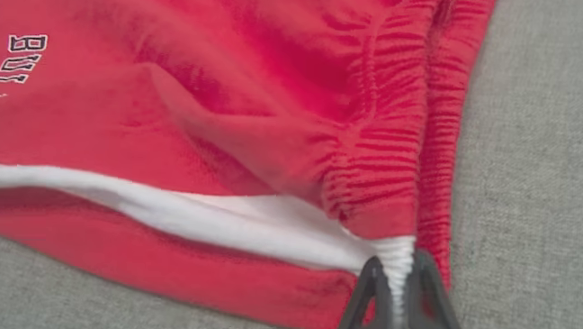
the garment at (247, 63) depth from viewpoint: 16 cm.
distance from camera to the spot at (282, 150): 11 cm.
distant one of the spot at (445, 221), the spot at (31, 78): The spot at (31, 78).
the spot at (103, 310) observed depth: 14 cm.
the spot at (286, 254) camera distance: 12 cm.
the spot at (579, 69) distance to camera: 12 cm.
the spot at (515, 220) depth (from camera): 10 cm.
